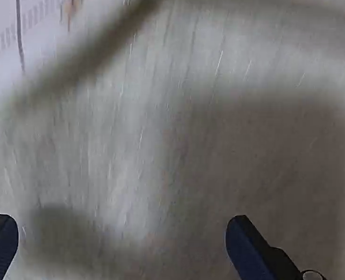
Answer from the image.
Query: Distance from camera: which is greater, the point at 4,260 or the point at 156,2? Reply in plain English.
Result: The point at 156,2 is farther.
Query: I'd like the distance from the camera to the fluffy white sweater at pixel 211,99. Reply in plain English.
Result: I'd say 0.137 metres.
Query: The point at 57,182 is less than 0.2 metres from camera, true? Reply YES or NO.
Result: YES
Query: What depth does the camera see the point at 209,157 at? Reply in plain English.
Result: About 0.136 metres from the camera.
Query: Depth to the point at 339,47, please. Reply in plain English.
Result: 0.136 metres.
